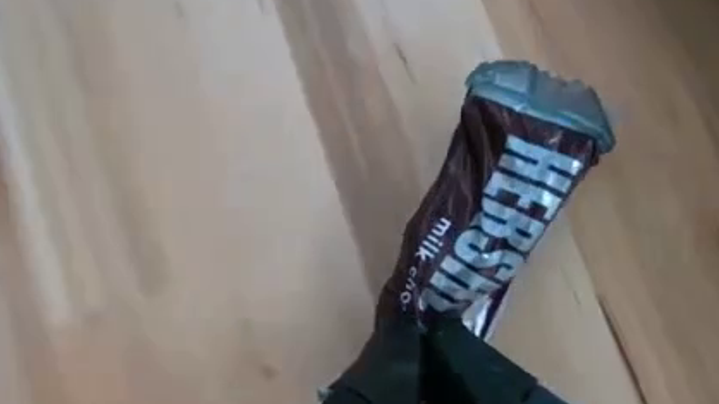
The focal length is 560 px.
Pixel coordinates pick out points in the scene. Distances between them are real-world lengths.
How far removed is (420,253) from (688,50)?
6.7 cm

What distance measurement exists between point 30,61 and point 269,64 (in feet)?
0.237

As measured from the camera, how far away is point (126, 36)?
14.8 cm

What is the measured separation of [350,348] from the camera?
0.122 m

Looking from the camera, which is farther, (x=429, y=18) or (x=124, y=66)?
(x=124, y=66)

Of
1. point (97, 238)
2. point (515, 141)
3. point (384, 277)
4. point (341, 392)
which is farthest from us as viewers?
point (97, 238)

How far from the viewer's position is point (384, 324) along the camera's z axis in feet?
0.338

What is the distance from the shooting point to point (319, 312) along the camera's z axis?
12.5cm

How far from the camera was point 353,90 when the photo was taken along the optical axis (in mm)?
128

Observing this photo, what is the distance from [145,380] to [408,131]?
0.289ft

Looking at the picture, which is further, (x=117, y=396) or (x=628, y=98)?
(x=117, y=396)

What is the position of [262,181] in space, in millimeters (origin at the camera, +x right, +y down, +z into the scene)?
(-23, -5, 133)

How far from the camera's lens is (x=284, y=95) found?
13.3cm

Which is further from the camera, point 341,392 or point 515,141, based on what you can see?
point 515,141

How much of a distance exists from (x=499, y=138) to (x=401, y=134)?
0.035 metres

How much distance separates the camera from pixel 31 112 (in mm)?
155

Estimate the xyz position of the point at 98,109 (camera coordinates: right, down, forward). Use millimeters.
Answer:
(-68, -24, 148)

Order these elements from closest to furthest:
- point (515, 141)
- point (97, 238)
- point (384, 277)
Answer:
point (515, 141), point (384, 277), point (97, 238)

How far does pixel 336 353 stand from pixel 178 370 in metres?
0.041

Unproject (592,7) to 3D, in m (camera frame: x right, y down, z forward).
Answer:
(0.048, -0.040, 0.115)

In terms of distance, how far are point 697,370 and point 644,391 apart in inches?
0.41

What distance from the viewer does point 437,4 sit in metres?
0.125

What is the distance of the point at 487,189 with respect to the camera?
9.3 cm
